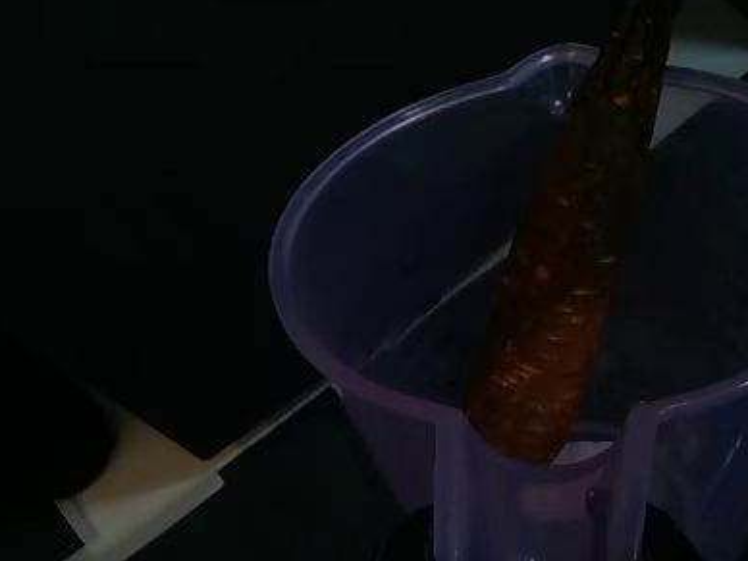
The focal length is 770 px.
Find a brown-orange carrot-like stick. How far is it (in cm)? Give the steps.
Pixel: (529, 382)
Endpoints: (536, 200), (628, 228)
Size in the image = sqrt((628 - 536)**2 + (228 - 200)**2) = 96 px
Actual size ~ 1.6 cm
Distance from the camera = focal length * actual size / size in the image = 770 * 1.6 / 96 = 12.8 cm
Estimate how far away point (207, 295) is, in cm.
40.6
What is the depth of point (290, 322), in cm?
10.8
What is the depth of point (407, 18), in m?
0.34
